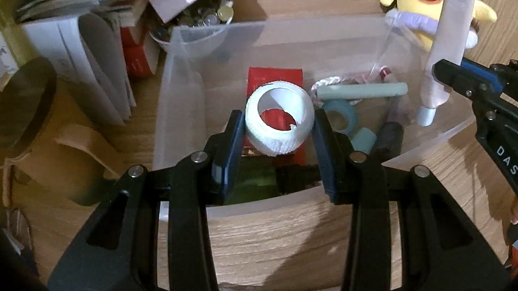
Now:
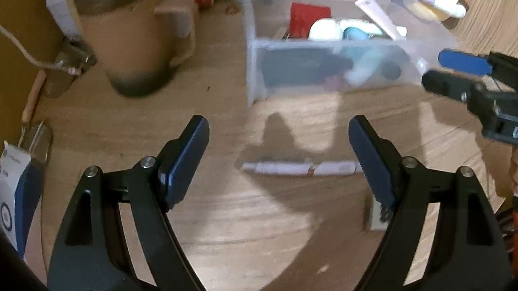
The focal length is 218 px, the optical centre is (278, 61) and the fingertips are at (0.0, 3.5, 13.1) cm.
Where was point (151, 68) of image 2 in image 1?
[84, 187]
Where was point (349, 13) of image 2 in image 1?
[331, 62]
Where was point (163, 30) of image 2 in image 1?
[76, 155]
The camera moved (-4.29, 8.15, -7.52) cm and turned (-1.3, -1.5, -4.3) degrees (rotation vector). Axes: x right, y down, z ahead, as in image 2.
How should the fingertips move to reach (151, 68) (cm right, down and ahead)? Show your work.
In image 1: (84, 187)
Lens distortion: too large to triangulate
Depth by eye ~ 17.8 cm
Right of the camera ~ -11.9 cm
Down from the camera ~ 0.7 cm
Offset = (right, down, depth) - fingertips = (-11.9, 0.7, 17.8) - (0.0, 3.5, 13.1) = (-11.9, -2.8, 4.7) cm
Between the fingers? no
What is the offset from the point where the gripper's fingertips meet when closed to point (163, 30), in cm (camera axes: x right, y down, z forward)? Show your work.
In image 1: (76, 155)
Lens distortion: too large to triangulate
Depth by eye ~ 17.5 cm
Right of the camera ~ -10.4 cm
Down from the camera ~ -2.8 cm
Offset = (right, down, depth) - fingertips = (-10.4, -2.8, 17.5) - (0.0, 3.5, 13.1) = (-10.4, -6.3, 4.4) cm
Between the fingers? no
